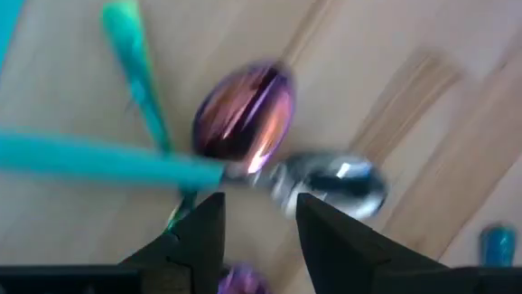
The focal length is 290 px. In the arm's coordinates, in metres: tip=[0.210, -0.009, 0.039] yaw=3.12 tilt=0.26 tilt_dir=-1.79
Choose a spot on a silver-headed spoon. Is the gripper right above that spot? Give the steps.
Silver-headed spoon: pixel (332, 182)
Going straight down, the gripper lands at: (249, 180)
Error right in the picture ≈ 0.043 m
Error up in the picture ≈ 0.000 m
Picture right, in the arm's axes = (cos(yaw), sin(yaw)) = (cos(3.12), sin(3.12)) = (-1.000, 0.022)
Picture up, in the arm's axes = (-sin(yaw), cos(yaw)) = (-0.022, -1.000)
Move = error right × picture right + error up × picture up = 0.043 × (-1.000, 0.022) + 0.000 × (-0.022, -1.000) = (-0.043, 0.001) m
New position = tip + move = (0.210, -0.009) + (-0.043, 0.001) = (0.167, -0.008) m
Distance to move = √((-0.043)² + 0.001²) = 0.043 m
Lined up (within 0.02 m)? 0.043 ≥ 0.02, so no
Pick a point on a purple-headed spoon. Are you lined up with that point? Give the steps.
Purple-headed spoon: pixel (244, 116)
Going straight down, the gripper lands at: (249, 180)
Error right in the picture ≈ -0.004 m
Error up in the picture ≈ 0.034 m
Picture right, in the arm's axes = (cos(yaw), sin(yaw)) = (cos(3.12), sin(3.12)) = (-1.000, 0.022)
Picture up, in the arm's axes = (-sin(yaw), cos(yaw)) = (-0.022, -1.000)
Move = error right × picture right + error up × picture up = -0.004 × (-1.000, 0.022) + 0.034 × (-0.022, -1.000) = (0.003, -0.034) m
New position = tip + move = (0.210, -0.009) + (0.003, -0.034) = (0.213, -0.043) m
Distance to move = √(0.003² + (-0.034)²) = 0.034 m
Lined up (within 0.02 m)? 0.034 ≥ 0.02, so no
